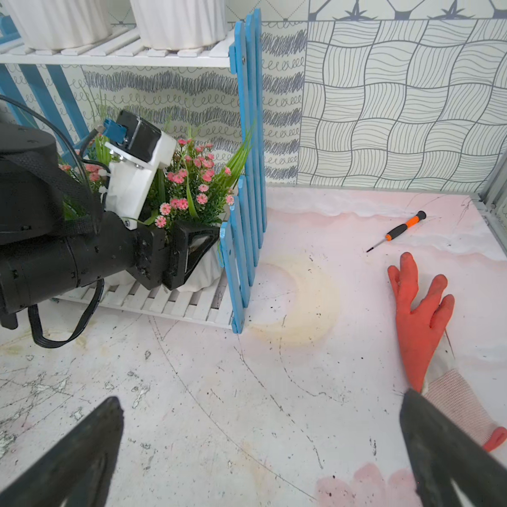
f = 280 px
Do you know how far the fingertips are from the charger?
No charger in view.

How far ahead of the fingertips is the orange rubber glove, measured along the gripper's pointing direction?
Around 22.0 centimetres.

